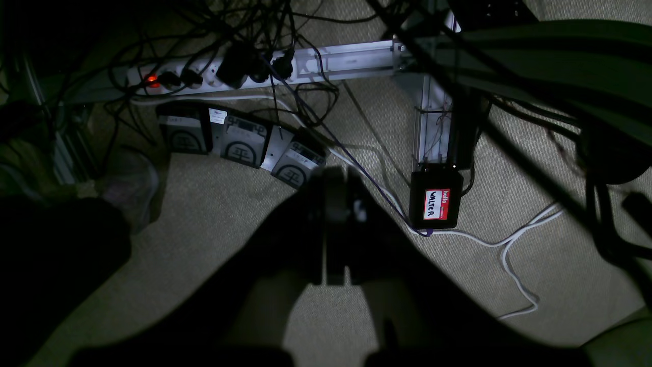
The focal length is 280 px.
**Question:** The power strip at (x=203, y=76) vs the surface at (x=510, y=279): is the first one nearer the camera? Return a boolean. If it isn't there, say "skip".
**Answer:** True

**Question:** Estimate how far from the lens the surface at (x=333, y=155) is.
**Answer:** 66.1 centimeters

